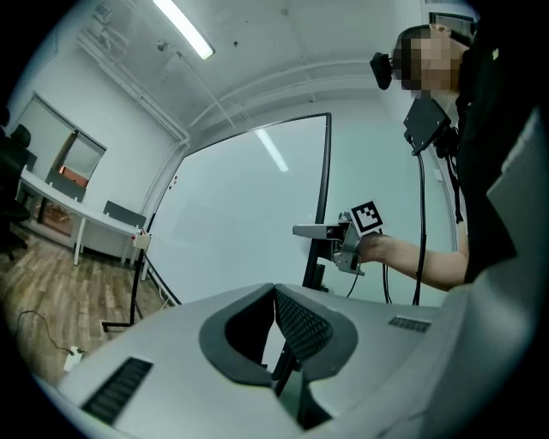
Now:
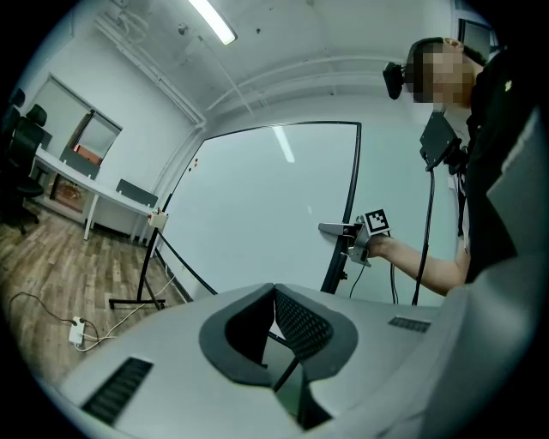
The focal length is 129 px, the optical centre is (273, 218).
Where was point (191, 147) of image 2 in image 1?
[176, 164]
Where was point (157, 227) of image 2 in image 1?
[142, 248]
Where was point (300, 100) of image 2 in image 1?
[281, 110]
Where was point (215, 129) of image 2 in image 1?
[199, 145]
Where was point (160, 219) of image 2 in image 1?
[144, 240]
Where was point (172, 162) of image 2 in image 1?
[158, 181]
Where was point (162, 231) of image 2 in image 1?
[146, 252]
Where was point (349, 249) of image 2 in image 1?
moved
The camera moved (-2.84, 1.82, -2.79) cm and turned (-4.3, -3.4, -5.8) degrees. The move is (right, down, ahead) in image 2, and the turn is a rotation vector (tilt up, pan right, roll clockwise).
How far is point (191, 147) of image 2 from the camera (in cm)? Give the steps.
In image 1: (176, 164)
Lens distortion: too large to triangulate
Depth by eye ~ 236.3 cm
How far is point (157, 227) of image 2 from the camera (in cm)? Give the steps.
In image 1: (142, 248)
Lens distortion: too large to triangulate
Depth by eye ~ 79.2 cm
